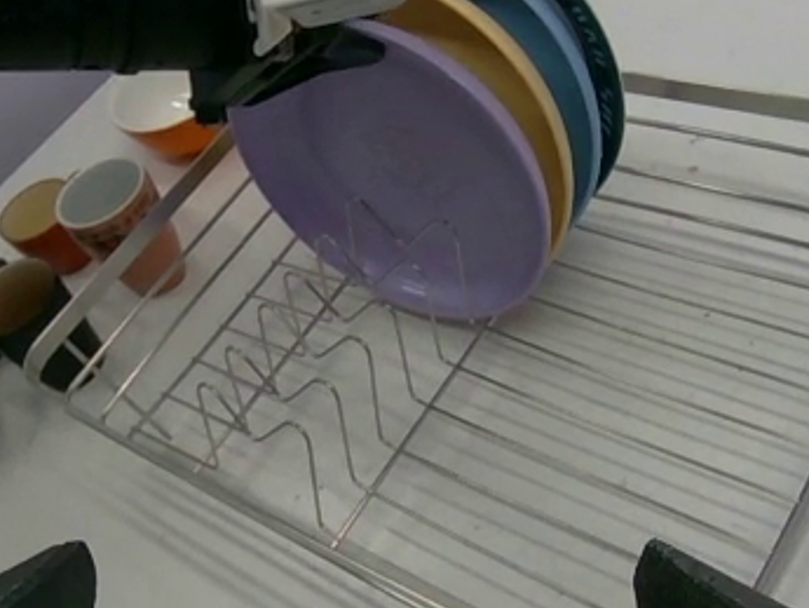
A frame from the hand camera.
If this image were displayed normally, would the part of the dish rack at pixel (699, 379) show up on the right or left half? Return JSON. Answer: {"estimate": "right"}
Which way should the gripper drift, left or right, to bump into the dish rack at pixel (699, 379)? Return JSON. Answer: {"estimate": "right"}
